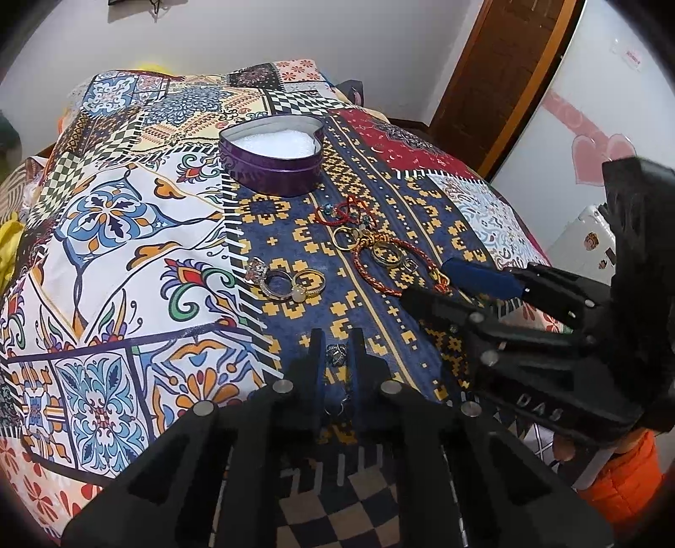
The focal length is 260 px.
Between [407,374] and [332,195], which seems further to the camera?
[332,195]

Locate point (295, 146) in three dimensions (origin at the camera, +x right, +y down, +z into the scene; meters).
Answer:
(-0.035, -0.102, 0.193)

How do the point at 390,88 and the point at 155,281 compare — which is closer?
the point at 155,281

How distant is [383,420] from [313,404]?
0.022 metres

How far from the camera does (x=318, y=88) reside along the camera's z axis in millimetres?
570

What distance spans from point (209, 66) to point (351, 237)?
1382 mm

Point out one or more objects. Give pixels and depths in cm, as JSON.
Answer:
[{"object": "small silver earring", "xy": [336, 353], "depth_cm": 12.3}, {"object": "open purple heart-shaped tin", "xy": [272, 158], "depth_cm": 16.8}, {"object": "patchwork bedspread", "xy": [127, 236], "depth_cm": 12.6}]

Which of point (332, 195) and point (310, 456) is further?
point (332, 195)

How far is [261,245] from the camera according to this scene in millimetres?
160

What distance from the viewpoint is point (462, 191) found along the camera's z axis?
9.39 inches

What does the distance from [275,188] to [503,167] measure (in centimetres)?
116.4

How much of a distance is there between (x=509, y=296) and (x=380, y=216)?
0.363ft

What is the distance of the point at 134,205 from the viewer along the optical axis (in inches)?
5.56

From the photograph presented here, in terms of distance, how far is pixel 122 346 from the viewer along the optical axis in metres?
0.081

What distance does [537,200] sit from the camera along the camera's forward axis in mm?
798

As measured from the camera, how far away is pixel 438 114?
1.707 m

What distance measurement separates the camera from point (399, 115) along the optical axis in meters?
1.747

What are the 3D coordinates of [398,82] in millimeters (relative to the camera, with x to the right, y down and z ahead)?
(426, -1349, 1459)
